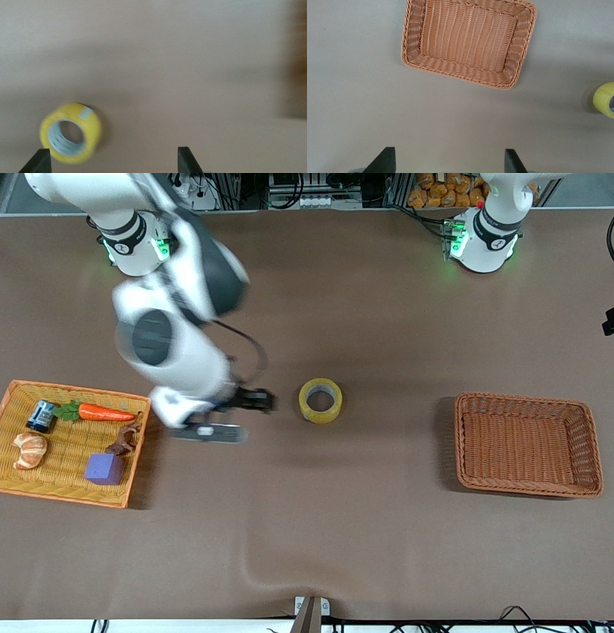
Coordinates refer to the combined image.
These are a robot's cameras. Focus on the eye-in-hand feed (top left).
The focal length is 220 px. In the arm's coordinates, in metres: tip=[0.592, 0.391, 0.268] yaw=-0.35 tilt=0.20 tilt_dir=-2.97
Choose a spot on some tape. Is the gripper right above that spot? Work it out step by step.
Tape: at (71, 132)
Spot straight below the gripper: (146, 75)
Error right in the picture ~ -0.144 m
Error up in the picture ~ -0.114 m
Picture right, in the arm's axes = (cos(yaw), sin(yaw)) = (cos(-0.35), sin(-0.35)) = (0.939, -0.343)
Picture up, in the arm's axes = (-sin(yaw), cos(yaw)) = (0.343, 0.939)
Move = error right * picture right + error up * picture up = -0.144 * (0.939, -0.343) + (-0.114) * (0.343, 0.939) = (-0.174, -0.058) m
Goal = tip + move = (0.592, 0.391) + (-0.174, -0.058) = (0.418, 0.333) m
Length of the move = sqrt((-0.174)**2 + (-0.058)**2) = 0.183 m
Lined up (within 0.02 m)? 0.183 >= 0.02, so no
